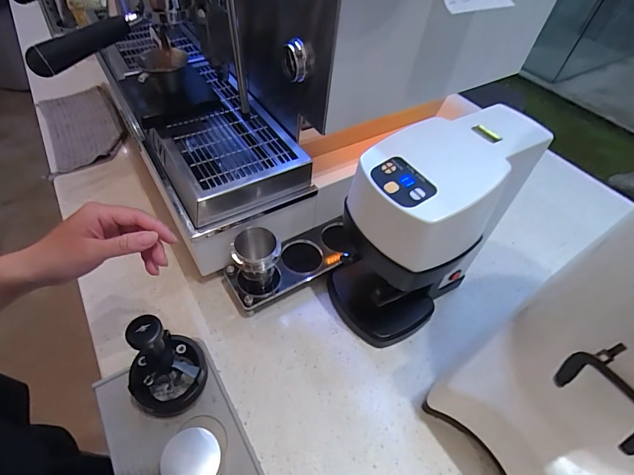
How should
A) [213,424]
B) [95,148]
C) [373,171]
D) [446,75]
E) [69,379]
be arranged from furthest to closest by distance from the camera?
[69,379], [95,148], [446,75], [213,424], [373,171]

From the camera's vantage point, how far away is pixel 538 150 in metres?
0.39

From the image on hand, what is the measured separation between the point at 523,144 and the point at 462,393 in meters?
0.28

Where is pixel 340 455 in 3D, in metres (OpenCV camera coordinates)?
(0.026, 0.251, 0.425)

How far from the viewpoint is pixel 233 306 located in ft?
1.74

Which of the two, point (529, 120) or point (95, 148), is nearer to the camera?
point (529, 120)

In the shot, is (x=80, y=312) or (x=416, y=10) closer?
(x=416, y=10)

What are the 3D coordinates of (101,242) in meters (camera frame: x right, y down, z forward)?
(-0.185, 0.004, 0.297)

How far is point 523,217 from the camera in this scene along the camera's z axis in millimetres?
708

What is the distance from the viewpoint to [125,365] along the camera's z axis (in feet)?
1.51

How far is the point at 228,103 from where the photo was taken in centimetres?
59.3

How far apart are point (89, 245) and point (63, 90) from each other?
776 mm

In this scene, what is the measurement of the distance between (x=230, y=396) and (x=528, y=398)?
33.3cm

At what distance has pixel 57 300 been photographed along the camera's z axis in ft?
3.50

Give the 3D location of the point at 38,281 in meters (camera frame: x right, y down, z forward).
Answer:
(-0.237, 0.038, 0.291)

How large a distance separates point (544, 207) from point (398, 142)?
49.0 centimetres

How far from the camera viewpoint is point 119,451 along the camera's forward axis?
0.40 meters

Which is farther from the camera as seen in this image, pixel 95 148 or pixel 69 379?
pixel 69 379

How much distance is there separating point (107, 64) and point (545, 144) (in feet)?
2.37

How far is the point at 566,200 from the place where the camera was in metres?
0.76

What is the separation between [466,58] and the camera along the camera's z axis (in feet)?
1.67

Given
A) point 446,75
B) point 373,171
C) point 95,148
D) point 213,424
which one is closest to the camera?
point 373,171

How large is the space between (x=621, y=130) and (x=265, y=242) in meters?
2.45
